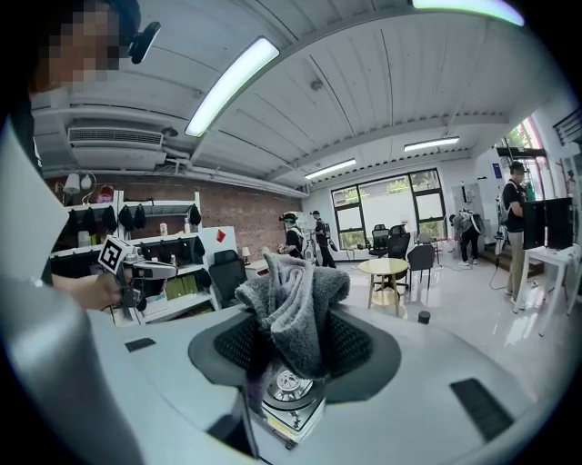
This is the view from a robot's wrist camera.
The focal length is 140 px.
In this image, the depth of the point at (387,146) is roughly 2.6 metres.
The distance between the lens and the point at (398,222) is 3.7 metres.
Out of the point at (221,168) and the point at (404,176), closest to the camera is the point at (221,168).
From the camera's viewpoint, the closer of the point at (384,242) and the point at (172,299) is the point at (172,299).
